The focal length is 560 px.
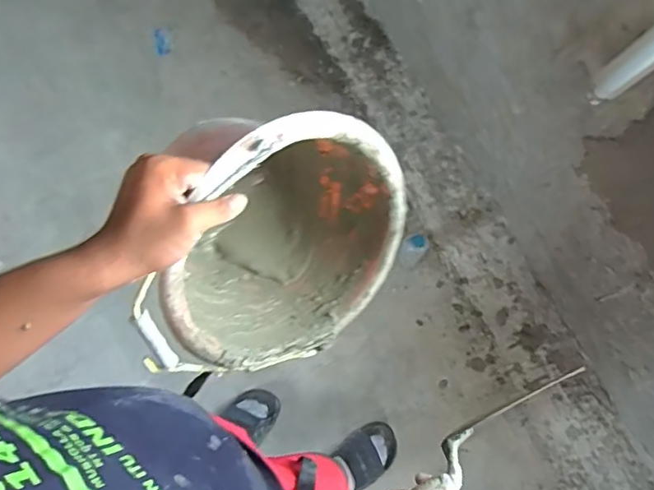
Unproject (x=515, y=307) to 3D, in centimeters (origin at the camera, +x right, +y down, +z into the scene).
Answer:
(52.5, 17.3, 155.5)

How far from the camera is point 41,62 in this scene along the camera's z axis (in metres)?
1.75

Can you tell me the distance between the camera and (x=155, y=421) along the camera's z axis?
1.574 ft

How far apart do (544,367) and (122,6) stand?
1656mm

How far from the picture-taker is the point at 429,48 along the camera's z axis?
1.54 metres

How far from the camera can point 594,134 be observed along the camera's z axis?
40.53 inches

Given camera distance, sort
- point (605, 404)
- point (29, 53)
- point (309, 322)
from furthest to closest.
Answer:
point (29, 53), point (605, 404), point (309, 322)

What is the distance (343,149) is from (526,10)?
65.3 cm

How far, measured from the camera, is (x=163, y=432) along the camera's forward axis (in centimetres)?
46.7

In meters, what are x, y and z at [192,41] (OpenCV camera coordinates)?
(-0.417, -0.632, 1.755)

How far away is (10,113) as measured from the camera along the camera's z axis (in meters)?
1.73

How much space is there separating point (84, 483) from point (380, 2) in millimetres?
1612

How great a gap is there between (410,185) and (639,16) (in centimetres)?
88.7

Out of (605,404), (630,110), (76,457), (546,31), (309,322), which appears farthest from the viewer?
(605,404)

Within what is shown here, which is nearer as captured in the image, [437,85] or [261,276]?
[261,276]

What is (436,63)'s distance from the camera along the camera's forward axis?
1.53 metres

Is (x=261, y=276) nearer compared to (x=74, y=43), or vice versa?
(x=261, y=276)

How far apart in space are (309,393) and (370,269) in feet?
3.05

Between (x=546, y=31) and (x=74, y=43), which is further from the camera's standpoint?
(x=74, y=43)

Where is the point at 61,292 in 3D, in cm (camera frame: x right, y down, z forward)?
(-21.4, 3.8, 46.0)

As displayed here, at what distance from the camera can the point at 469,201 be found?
1607 mm

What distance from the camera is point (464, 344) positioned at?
5.132 feet

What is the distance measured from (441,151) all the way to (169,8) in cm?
96.1
